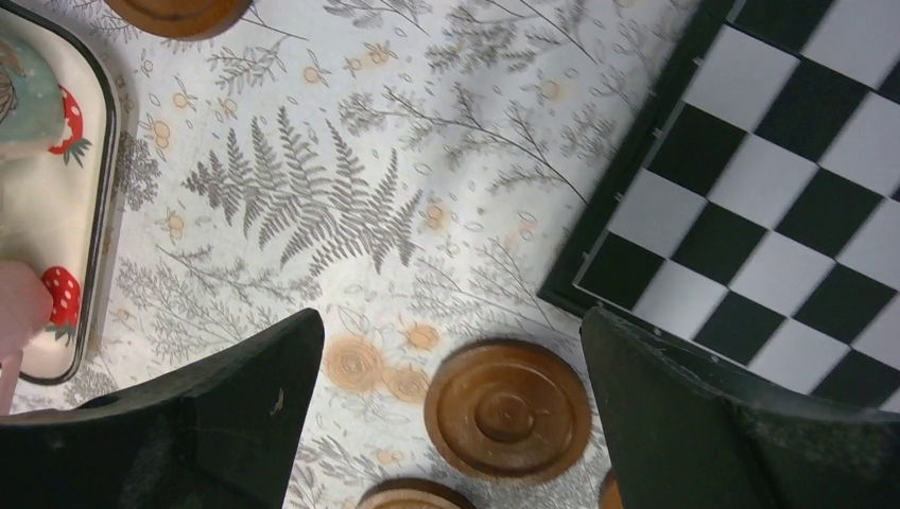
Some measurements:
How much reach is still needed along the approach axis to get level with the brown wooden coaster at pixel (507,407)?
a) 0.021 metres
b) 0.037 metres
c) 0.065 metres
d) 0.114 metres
b
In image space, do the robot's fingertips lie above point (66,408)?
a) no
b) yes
b
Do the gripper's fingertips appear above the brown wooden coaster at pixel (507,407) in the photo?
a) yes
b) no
a
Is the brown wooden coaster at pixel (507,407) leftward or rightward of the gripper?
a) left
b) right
b
